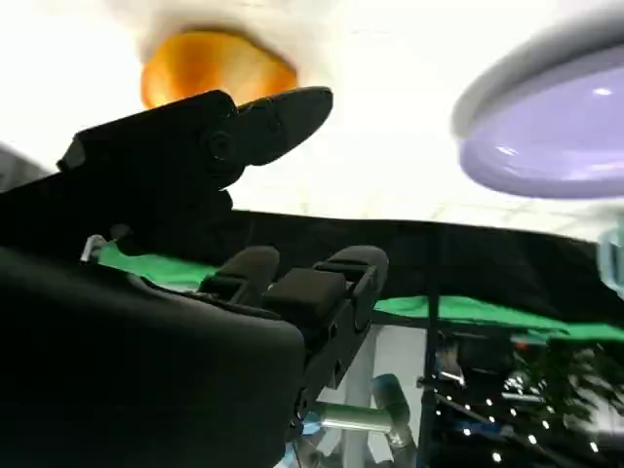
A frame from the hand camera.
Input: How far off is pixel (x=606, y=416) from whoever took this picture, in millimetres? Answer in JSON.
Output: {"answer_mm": 3745}
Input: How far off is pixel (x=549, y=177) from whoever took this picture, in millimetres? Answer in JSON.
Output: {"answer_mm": 317}
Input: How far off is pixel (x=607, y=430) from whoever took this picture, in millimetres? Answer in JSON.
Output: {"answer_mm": 3802}
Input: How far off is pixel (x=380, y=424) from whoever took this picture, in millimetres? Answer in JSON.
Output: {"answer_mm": 1315}
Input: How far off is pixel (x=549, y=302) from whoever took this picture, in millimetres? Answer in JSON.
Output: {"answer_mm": 857}
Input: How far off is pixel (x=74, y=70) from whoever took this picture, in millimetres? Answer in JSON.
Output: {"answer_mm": 267}
